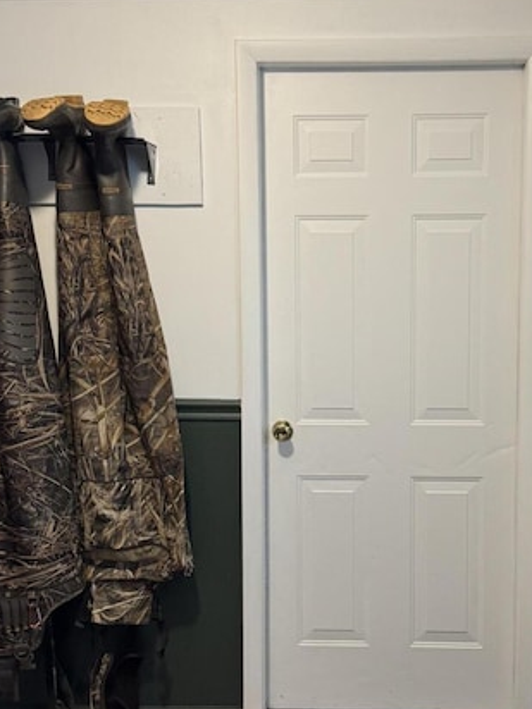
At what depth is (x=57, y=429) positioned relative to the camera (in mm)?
2868

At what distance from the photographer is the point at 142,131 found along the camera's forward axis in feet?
9.77

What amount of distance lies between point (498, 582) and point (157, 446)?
3.59ft

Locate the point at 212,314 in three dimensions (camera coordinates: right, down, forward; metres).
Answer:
(-0.15, -0.12, 3.01)

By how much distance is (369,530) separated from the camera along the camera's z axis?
3.04m

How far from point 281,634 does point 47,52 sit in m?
1.85

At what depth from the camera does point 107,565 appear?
2.90 metres

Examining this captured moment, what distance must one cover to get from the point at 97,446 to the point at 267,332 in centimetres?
60

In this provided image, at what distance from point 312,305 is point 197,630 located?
1034 mm

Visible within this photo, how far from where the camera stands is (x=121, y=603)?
2896mm

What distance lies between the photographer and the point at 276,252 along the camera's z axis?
3010 millimetres

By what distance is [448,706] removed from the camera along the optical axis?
3.05 metres

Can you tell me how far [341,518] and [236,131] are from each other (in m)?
1.18

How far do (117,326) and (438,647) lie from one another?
1.36m

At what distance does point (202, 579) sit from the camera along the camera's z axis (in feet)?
10.0

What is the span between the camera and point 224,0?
294 cm

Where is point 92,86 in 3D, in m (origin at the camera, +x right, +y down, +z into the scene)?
(-0.49, -0.77, 3.00)

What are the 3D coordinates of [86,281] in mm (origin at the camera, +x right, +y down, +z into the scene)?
(-494, -202, 2896)
